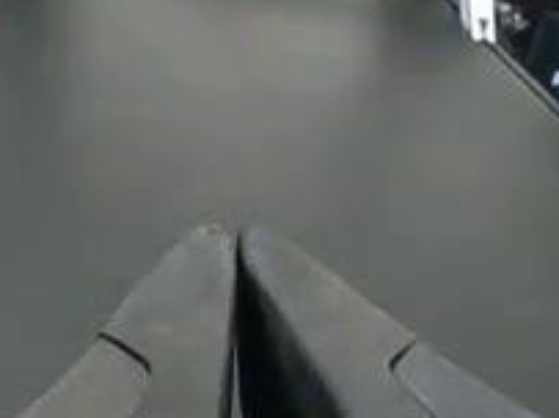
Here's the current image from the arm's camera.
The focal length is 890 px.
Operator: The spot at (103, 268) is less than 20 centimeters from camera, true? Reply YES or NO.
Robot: NO.
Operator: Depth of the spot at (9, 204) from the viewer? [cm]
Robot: That's 39.5 centimeters.
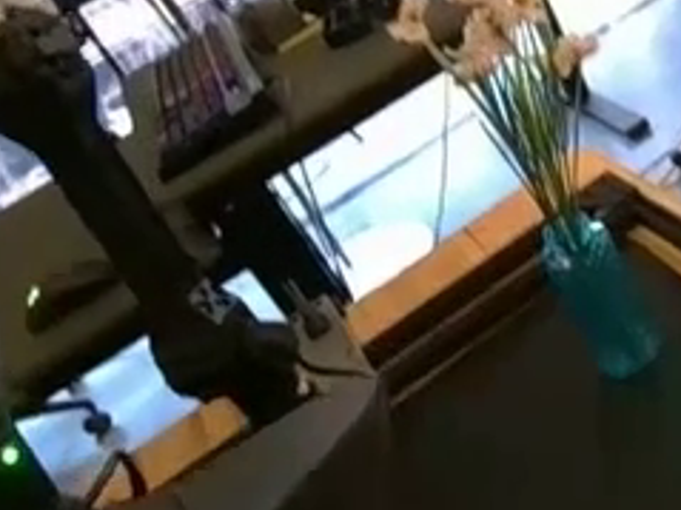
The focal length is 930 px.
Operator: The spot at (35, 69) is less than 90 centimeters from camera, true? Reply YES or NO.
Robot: YES.
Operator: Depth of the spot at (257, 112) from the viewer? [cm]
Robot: That's 112.8 centimeters.
